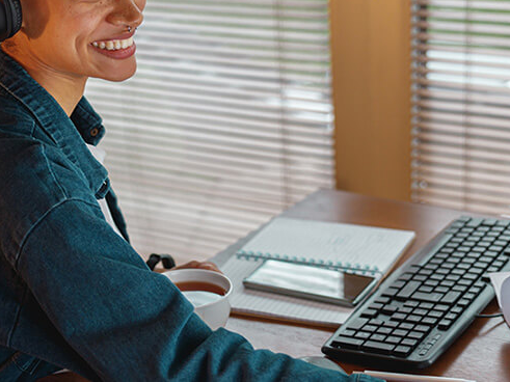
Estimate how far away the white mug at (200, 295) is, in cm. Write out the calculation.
Opposite edges: (175, 269), (223, 327)
Physical span ≈ 8.8 cm
Span in the image = √((223 - 175)² + (327 - 269)²) = 75 px
Focal length ≈ 990 px
Distance = focal length × physical span / span in the image = 990 × 8.8 / 75 = 116.2 cm
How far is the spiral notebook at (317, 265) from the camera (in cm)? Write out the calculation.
Opposite edges: (219, 266), (415, 234)
Physical span ≈ 29.6 cm
Span in the image = √((415 - 219)² + (266 - 234)²) = 199 px
Distance = focal length × physical span / span in the image = 990 × 29.6 / 199 = 147.3 cm
